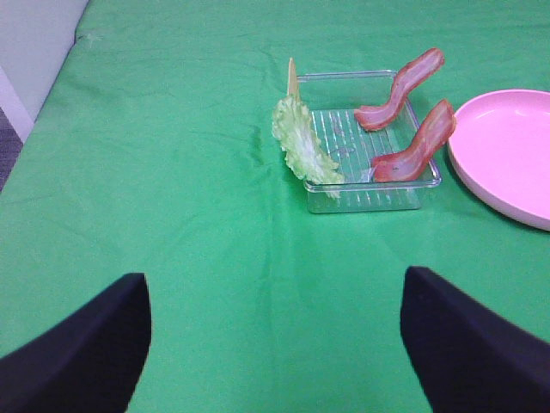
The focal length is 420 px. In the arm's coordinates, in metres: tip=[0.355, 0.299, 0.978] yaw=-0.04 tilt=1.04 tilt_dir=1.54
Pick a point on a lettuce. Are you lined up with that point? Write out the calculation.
Lettuce: at (302, 149)
Going straight down, the gripper lands: below the image
Error right in the image ≈ 0.032 m
Error up in the image ≈ 0.249 m
Image right, in the arm's axes = (cos(yaw), sin(yaw)) = (cos(-0.04), sin(-0.04)) = (0.999, -0.040)
Image up, in the arm's axes = (-sin(yaw), cos(yaw)) = (0.040, 0.999)
Move = error right · image right + error up · image up = 0.032 · (0.999, -0.040) + 0.249 · (0.040, 0.999) = (0.042, 0.247) m
Target = tip + move = (0.355, 0.299) + (0.042, 0.247) = (0.397, 0.546) m
Length of the move = √(0.042² + 0.247²) = 0.251 m
Lined up (within 0.02 m)? 0.251 ≥ 0.02, so no
